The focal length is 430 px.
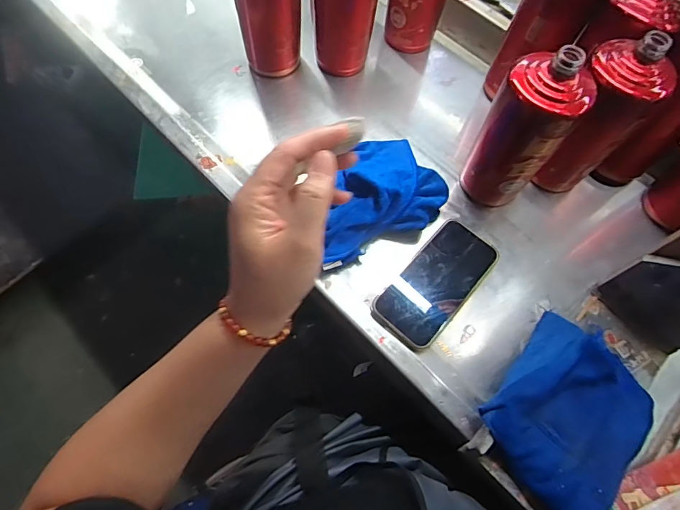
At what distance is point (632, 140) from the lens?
0.515 metres

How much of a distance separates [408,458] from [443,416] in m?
0.068

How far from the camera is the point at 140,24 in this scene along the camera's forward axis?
45.95 inches

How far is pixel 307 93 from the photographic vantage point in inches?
24.26

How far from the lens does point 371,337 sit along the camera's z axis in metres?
0.457

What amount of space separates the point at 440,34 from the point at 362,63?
0.586 feet

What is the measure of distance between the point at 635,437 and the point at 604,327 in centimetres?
11.4

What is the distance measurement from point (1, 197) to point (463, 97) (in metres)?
1.261

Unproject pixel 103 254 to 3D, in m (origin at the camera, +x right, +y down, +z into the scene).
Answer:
(-0.689, -0.001, 1.247)

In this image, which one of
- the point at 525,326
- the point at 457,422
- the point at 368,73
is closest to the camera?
the point at 457,422

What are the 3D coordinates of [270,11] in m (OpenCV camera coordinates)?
(-0.087, -0.305, 0.535)

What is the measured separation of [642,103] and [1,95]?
1754 mm

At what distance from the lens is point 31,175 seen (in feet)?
4.063

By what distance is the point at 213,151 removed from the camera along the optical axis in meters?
0.564

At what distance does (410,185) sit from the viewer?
490 millimetres

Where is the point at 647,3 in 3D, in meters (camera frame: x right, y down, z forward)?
(0.319, -0.260, 0.443)

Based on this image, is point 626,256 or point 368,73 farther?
point 368,73

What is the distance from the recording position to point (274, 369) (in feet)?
3.641

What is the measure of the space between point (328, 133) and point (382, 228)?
230mm

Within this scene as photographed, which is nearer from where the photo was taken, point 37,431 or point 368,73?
point 368,73

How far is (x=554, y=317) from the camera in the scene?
0.446m

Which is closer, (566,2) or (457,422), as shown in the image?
(457,422)

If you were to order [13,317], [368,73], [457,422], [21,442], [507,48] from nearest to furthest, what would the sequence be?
[457,422] < [507,48] < [368,73] < [21,442] < [13,317]
